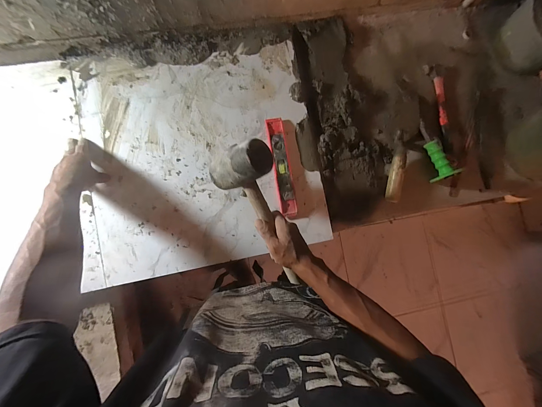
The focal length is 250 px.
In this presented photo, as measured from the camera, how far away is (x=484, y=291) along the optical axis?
1334 millimetres

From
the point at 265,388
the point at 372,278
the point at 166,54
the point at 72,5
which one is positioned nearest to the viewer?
the point at 265,388

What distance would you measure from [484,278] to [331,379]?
1540mm

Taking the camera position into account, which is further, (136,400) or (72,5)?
(72,5)

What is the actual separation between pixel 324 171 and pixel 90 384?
1.736 ft

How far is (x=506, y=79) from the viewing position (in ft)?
2.103

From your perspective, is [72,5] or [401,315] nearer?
[72,5]

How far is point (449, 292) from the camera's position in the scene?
1328 millimetres

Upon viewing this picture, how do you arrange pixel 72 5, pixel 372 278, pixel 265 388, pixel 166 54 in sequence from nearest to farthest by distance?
1. pixel 265 388
2. pixel 72 5
3. pixel 166 54
4. pixel 372 278

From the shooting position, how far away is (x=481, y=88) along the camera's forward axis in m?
0.665

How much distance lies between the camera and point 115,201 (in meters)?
0.544

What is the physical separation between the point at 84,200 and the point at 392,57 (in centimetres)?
80.7

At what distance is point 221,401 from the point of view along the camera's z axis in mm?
227

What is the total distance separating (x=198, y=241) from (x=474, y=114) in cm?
75.5

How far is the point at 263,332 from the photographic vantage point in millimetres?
340

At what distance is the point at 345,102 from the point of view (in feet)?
2.004

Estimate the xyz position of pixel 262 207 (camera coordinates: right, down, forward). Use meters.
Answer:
(-0.016, 0.007, 0.464)

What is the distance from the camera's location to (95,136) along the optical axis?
0.547 metres

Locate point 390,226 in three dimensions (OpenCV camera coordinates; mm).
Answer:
(613, 118, 1310)

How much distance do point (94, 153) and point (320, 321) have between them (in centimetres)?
55.4

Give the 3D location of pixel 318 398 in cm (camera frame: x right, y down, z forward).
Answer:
(4.2, 17.2, 22.5)

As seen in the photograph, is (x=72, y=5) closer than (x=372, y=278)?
Yes

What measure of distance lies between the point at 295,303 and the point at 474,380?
5.231 ft
